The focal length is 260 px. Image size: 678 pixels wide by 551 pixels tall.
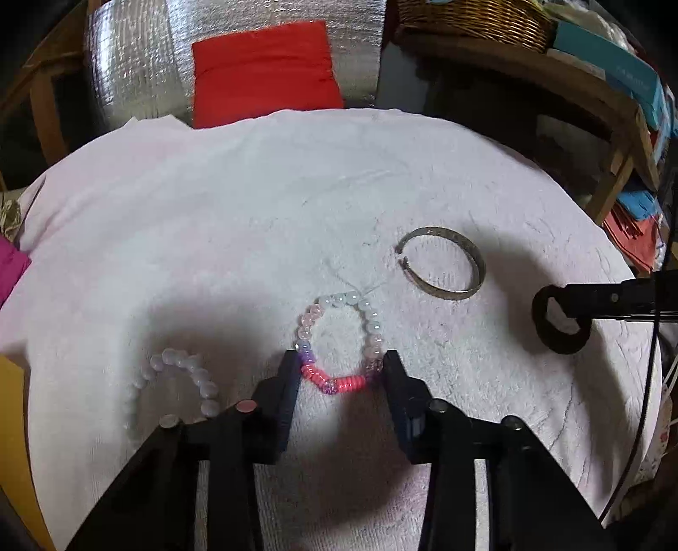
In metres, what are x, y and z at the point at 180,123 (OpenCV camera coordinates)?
(-0.335, -0.357, 0.392)

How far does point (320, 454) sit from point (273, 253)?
126mm

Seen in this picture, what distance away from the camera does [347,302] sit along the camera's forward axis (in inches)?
5.82

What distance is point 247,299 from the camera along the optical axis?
0.15 metres

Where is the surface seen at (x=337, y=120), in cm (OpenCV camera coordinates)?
(-0.2, -30.8, 39.7)

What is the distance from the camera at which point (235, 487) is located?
0.147 ft

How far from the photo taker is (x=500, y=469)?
0.170ft

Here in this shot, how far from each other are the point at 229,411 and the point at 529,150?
937 mm

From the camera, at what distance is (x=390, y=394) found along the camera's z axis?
0.308 feet

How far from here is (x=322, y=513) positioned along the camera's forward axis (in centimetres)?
8.1

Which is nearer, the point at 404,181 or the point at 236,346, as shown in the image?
the point at 236,346

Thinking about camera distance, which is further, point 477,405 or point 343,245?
point 343,245

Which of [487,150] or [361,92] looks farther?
[361,92]

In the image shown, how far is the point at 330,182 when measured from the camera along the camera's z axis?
23.1cm

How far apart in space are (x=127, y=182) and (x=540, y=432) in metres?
0.55

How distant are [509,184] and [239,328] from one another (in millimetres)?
363

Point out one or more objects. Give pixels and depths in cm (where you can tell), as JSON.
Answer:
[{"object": "red cushion", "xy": [264, 71]}, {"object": "metal cuff bangle", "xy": [442, 262]}, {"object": "dark ring bracelet", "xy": [558, 317]}, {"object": "wicker basket", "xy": [473, 20]}, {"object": "white towel", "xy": [254, 211], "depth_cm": 20.0}, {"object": "white bead bracelet", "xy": [190, 369]}]

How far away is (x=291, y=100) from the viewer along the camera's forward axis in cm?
51.7
